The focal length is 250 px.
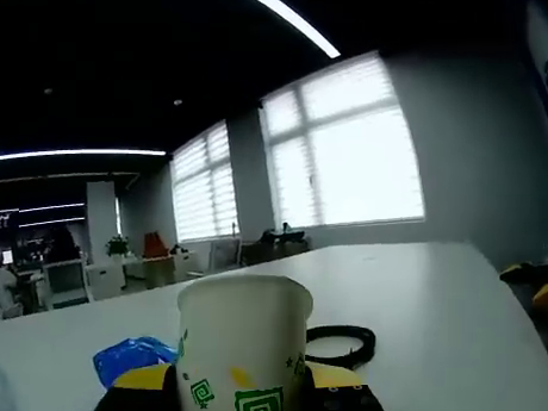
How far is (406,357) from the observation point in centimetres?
26.5

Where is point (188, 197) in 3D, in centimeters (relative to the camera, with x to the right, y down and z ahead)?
(-172.2, -19.9, 493.7)

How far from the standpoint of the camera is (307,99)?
3193mm

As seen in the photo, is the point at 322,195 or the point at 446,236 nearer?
the point at 446,236

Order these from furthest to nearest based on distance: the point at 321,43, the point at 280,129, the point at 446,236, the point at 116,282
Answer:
the point at 280,129 → the point at 116,282 → the point at 321,43 → the point at 446,236

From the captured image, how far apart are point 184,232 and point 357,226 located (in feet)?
12.147

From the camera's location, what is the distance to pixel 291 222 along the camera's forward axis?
335.5 centimetres

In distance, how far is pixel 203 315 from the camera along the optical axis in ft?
0.280

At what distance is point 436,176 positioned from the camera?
1.955 meters

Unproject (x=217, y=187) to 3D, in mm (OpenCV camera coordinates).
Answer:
(-991, -328, 4380)

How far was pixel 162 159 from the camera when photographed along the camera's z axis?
17.837 ft

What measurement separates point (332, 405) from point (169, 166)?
228.64 inches

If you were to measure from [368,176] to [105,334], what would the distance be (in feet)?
8.716

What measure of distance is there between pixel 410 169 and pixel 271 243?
1774 mm

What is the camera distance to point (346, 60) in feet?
8.851

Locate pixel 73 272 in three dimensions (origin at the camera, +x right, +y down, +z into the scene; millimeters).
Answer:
(-2195, 647, 2045)

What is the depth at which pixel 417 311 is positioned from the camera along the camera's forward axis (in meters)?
0.425

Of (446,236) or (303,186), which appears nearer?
(446,236)

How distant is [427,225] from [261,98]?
2.986 m

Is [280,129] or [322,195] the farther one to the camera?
[280,129]

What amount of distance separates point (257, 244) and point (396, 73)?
2606 millimetres

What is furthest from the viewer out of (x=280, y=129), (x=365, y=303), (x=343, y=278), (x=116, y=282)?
(x=280, y=129)

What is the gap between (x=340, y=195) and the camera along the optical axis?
112.99 inches
